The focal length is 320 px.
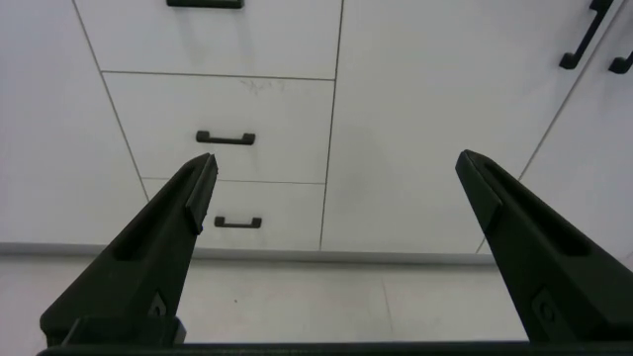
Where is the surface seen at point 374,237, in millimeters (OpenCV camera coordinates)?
(141, 126, 765)

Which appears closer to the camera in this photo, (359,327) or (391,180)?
(391,180)

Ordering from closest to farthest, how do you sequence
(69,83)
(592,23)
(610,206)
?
(592,23) < (69,83) < (610,206)

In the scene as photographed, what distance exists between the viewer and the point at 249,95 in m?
0.546

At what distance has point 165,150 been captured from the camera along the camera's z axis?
24.33 inches

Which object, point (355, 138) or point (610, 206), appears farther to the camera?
point (610, 206)

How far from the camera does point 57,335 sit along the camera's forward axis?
0.211 ft

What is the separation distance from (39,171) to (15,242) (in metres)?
0.292

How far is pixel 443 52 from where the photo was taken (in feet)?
1.637

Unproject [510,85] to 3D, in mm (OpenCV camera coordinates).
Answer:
(326, -164, 534)

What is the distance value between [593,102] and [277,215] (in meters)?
0.625

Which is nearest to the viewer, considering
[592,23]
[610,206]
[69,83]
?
[592,23]

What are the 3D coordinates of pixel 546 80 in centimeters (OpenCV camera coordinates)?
(38.2, -17.1, 53.0)

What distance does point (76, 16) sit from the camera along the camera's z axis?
1.559ft

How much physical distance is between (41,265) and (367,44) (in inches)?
37.62

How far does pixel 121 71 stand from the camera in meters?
0.526

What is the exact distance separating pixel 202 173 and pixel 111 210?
0.735 m

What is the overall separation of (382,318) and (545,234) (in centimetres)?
77.2

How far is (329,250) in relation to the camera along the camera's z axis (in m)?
0.791

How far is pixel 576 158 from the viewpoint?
63.2cm

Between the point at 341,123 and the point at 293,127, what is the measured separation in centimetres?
8.7

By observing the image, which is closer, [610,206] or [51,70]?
[51,70]

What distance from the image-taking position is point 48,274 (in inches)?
32.26
